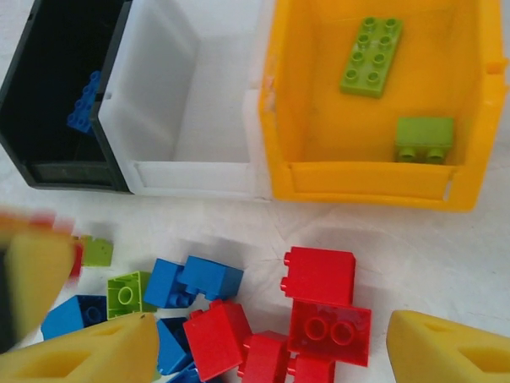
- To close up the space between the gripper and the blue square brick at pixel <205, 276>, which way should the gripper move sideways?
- left
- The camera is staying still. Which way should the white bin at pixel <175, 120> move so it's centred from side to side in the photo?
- right
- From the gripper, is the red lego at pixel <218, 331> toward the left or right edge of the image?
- left
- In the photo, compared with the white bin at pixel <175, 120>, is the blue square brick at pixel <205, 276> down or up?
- down
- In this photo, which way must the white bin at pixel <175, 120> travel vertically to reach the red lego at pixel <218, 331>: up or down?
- down
